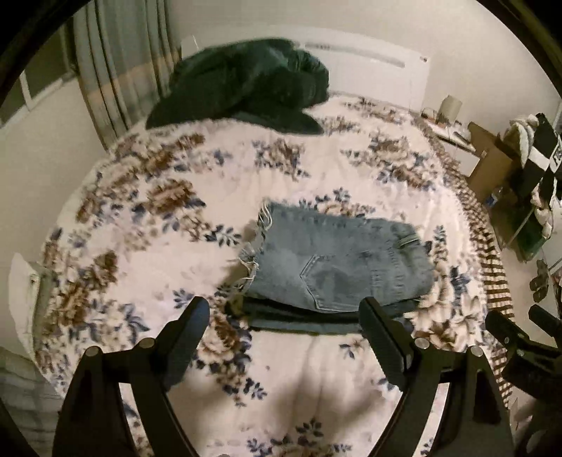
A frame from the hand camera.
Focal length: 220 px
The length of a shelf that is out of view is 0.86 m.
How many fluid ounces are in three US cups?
There are 24 US fluid ounces in three US cups.

What depth does the camera see pixel (204,377) at, in cm?
32.0

20 centimetres: is pixel (332,413) farther than that from the camera?
Yep

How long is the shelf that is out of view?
The shelf is 0.86 m long.

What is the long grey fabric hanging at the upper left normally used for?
It is a curtain, normally used to cover a window for privacy or to block light.

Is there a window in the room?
Yes, at the upper left.

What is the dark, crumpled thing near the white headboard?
It looks like a bundled-up piece of dark cloth or clothing.

